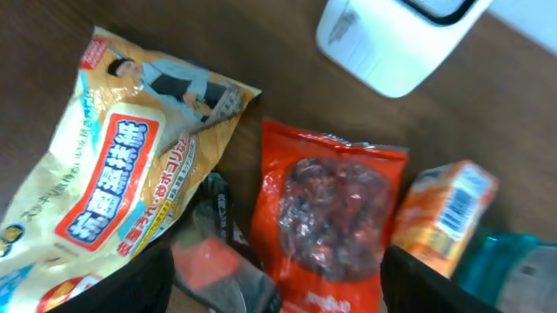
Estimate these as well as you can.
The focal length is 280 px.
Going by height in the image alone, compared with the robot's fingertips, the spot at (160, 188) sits higher.
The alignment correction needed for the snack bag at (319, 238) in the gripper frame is 27 millimetres to the right and 50 millimetres down.
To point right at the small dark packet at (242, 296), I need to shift 18 millimetres to the left and 59 millimetres down.
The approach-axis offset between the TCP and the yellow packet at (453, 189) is 77 millimetres.
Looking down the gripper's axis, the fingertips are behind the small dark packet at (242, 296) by 33 millimetres.
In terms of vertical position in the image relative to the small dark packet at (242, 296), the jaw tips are further up.
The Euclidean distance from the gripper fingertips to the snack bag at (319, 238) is 89 millimetres.
